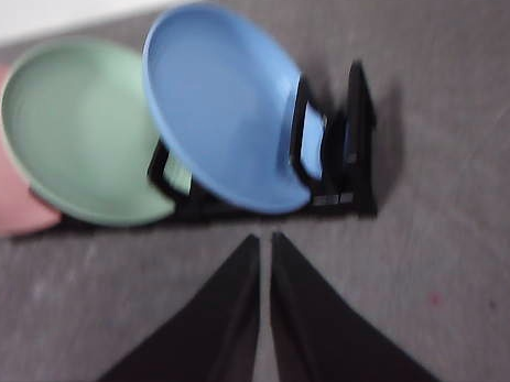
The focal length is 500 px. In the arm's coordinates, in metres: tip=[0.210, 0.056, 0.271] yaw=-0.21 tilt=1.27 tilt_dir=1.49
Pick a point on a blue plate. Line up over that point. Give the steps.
Blue plate: at (221, 83)
Where the gripper would land: below the image
Offset right in the image ≈ -0.092 m
Offset up in the image ≈ 0.291 m
Image right, in the arm's axes = (cos(yaw), sin(yaw)) = (cos(-0.21), sin(-0.21)) = (0.978, -0.208)
Image up, in the arm's axes = (-sin(yaw), cos(yaw)) = (0.208, 0.978)
Move = offset right × image right + offset up × image up = -0.092 × (0.978, -0.208) + 0.291 × (0.208, 0.978) = (-0.029, 0.304) m
New position = tip + move = (0.210, 0.056) + (-0.029, 0.304) = (0.181, 0.360) m
Length of the move = √((-0.029)² + 0.304²) = 0.305 m
Already lined up (within 0.02 m)? 0.305 ≥ 0.02, so no
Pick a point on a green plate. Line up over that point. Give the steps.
Green plate: at (79, 130)
Where the gripper would land: below the image
Offset right in the image ≈ -0.239 m
Offset up in the image ≈ 0.287 m
Image right, in the arm's axes = (cos(yaw), sin(yaw)) = (cos(-0.21), sin(-0.21)) = (0.978, -0.208)
Image up, in the arm's axes = (-sin(yaw), cos(yaw)) = (0.208, 0.978)
Move = offset right × image right + offset up × image up = -0.239 × (0.978, -0.208) + 0.287 × (0.208, 0.978) = (-0.174, 0.330) m
New position = tip + move = (0.210, 0.056) + (-0.174, 0.330) = (0.036, 0.386) m
Length of the move = √((-0.174)² + 0.330²) = 0.373 m
Already lined up (within 0.02 m)? 0.373 ≥ 0.02, so no
